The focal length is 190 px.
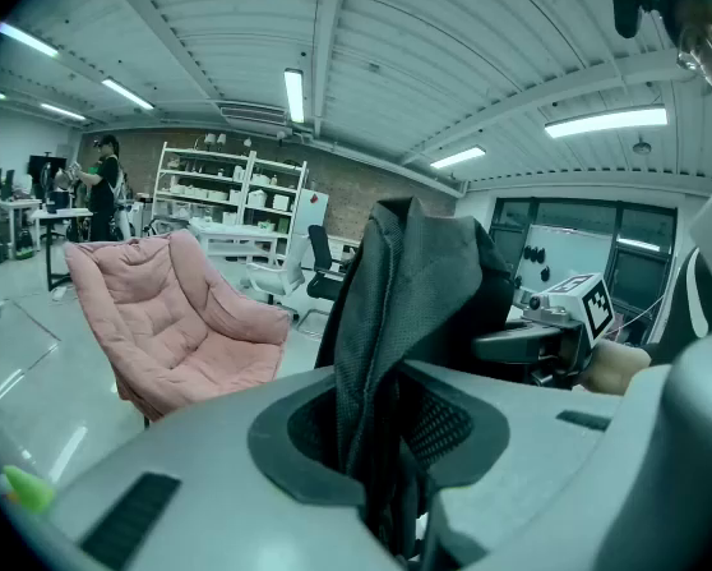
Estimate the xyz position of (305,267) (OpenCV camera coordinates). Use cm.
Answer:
(-95.4, -33.1, 358.5)

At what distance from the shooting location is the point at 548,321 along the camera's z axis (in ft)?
0.54

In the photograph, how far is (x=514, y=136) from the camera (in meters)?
1.79

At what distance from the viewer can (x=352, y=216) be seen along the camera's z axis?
4.21 metres

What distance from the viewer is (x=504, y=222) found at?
137.65 inches

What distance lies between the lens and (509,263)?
338.2cm

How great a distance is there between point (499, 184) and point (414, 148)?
210.4 centimetres

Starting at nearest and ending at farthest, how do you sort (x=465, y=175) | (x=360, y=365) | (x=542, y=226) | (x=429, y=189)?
(x=360, y=365)
(x=542, y=226)
(x=465, y=175)
(x=429, y=189)

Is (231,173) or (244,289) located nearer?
(244,289)

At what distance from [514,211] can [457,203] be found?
1630 mm

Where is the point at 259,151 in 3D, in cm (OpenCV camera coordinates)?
(-203.8, -270.4, 323.3)

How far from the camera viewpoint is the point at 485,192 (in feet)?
12.24

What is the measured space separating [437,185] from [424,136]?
1.59 meters

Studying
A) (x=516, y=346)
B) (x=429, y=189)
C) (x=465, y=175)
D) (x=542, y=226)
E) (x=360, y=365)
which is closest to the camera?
(x=360, y=365)

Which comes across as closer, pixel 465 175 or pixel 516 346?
pixel 516 346

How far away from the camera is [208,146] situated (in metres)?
2.74

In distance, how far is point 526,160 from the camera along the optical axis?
2221 mm

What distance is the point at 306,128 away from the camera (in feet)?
10.06

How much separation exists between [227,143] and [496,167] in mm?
5468

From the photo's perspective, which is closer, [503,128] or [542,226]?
[503,128]

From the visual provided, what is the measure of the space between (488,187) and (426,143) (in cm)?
196.2

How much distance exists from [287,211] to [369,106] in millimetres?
2337

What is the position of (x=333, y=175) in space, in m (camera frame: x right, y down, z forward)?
(-0.521, -2.398, 3.829)
